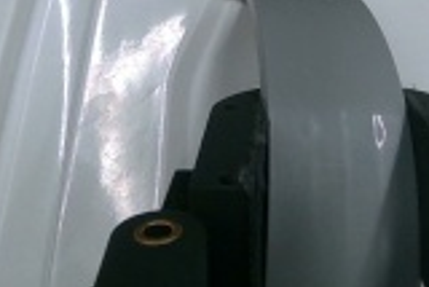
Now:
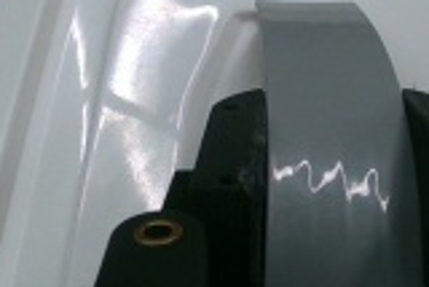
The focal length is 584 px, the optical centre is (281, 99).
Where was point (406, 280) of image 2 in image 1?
on the gripper
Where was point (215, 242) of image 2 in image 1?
on the gripper
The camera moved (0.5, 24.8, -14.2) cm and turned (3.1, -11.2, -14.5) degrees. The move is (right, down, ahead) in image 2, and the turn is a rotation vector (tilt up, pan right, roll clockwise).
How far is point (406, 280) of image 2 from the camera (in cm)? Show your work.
Same point in image 1: it moves with the camera, so can't triangulate
Estimated depth ≈ 8.8 cm
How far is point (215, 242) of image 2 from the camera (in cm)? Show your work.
Same point in image 1: it moves with the camera, so can't triangulate
Estimated depth ≈ 7.8 cm
